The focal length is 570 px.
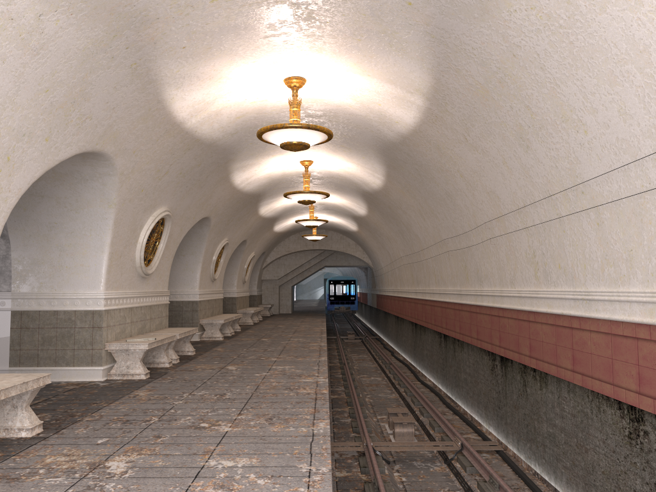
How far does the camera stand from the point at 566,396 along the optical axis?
6.10m

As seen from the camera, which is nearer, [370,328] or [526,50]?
[526,50]

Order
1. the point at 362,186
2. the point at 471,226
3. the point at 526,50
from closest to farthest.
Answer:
1. the point at 526,50
2. the point at 471,226
3. the point at 362,186

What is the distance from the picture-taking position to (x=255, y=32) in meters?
6.05

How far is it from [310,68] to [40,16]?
3.48 metres

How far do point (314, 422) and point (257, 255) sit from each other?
59.0 feet

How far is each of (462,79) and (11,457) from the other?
5.26 metres

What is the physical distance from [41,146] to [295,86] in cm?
327

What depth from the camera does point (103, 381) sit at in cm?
780

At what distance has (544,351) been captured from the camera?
6.44 meters

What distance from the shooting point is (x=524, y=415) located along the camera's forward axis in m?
7.38

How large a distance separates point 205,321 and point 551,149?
1040 cm

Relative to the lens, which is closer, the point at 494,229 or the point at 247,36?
the point at 247,36

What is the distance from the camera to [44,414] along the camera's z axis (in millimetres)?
5764

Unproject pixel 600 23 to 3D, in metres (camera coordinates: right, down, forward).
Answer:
(1.81, -1.48, 3.77)

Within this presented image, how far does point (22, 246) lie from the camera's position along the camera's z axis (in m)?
7.95

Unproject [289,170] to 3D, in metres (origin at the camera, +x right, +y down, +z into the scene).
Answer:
(-0.89, -1.74, 13.02)

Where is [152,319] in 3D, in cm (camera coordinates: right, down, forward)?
(-315, 131, 1017)

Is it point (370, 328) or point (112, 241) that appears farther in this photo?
point (370, 328)

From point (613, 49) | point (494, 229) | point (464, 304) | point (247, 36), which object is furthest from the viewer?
point (464, 304)

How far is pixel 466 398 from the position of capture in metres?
10.5

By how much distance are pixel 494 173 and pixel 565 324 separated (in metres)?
2.05

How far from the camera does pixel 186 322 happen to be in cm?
1389
